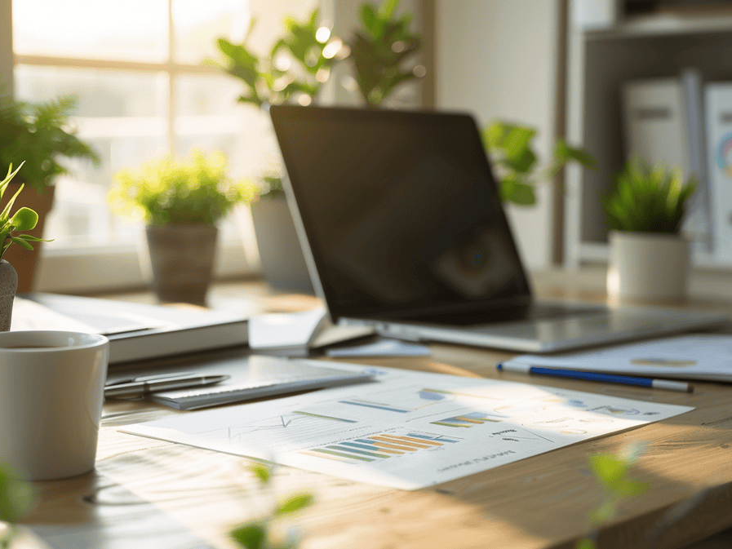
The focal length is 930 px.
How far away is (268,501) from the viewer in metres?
0.49

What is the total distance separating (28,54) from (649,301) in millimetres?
1091

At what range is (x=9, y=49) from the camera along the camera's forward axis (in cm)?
142

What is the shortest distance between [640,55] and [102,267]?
49.0 inches

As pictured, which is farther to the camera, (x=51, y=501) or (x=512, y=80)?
(x=512, y=80)

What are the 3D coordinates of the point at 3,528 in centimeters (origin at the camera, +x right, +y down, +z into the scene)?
(-17, 12, 44)

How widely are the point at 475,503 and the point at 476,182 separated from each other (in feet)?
2.99

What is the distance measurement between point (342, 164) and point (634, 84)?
38.2 inches

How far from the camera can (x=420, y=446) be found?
59 centimetres

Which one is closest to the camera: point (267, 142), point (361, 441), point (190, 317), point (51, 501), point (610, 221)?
point (51, 501)

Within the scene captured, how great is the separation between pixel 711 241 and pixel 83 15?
1.30m

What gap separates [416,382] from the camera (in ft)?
2.67

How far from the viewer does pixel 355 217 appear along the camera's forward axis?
1179mm

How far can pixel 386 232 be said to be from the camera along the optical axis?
120 centimetres

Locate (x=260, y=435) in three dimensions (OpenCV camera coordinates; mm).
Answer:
(-71, 108, 621)

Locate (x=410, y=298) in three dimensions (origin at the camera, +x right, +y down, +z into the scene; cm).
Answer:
(6, 3, 118)

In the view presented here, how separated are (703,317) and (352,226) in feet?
1.48

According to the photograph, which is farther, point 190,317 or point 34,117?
point 34,117

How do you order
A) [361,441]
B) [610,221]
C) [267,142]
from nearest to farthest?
1. [361,441]
2. [610,221]
3. [267,142]

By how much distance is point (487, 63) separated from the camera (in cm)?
207

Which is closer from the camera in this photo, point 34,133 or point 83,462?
point 83,462

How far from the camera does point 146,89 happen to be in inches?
68.1

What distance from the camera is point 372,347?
3.30ft
